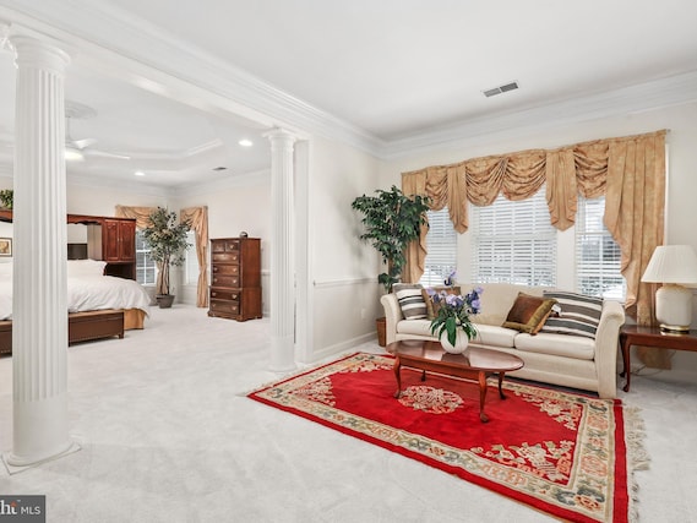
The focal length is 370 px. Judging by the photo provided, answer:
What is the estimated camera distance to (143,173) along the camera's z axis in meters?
7.98

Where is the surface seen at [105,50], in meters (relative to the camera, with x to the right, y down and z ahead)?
(-1.75, -1.52, 2.68)

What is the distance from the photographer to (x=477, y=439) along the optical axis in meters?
2.57

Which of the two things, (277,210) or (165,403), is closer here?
(165,403)

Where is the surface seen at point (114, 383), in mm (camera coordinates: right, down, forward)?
(-2373, 1244, 3772)

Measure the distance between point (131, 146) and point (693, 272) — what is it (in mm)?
8061

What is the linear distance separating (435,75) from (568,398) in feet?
10.9

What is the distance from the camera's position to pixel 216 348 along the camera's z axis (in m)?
5.17

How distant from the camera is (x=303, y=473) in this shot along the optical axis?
2204mm

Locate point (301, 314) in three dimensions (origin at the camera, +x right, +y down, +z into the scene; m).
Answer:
(-0.57, 0.65, 4.55)

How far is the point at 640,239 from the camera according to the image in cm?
385

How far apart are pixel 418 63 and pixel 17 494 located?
4.23 metres

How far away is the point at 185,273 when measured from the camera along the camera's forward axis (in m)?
9.70

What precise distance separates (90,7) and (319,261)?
3121 mm

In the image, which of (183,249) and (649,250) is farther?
(183,249)

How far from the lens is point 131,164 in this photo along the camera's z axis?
7479 millimetres

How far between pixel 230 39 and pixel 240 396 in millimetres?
3095

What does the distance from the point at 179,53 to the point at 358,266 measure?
10.9 feet

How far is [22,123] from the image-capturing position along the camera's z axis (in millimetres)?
2306

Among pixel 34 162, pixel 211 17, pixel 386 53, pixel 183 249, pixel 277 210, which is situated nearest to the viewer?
pixel 34 162

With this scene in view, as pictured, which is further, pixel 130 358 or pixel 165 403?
pixel 130 358

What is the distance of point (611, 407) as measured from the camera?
3.10 metres

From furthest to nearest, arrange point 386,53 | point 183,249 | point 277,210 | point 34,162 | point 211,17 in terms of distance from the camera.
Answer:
point 183,249
point 277,210
point 386,53
point 211,17
point 34,162
